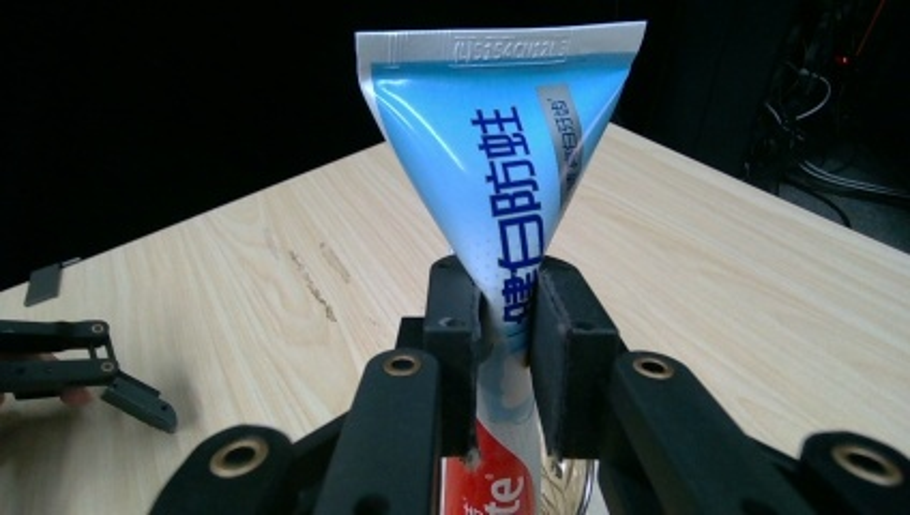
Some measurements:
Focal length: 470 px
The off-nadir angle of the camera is 48°.
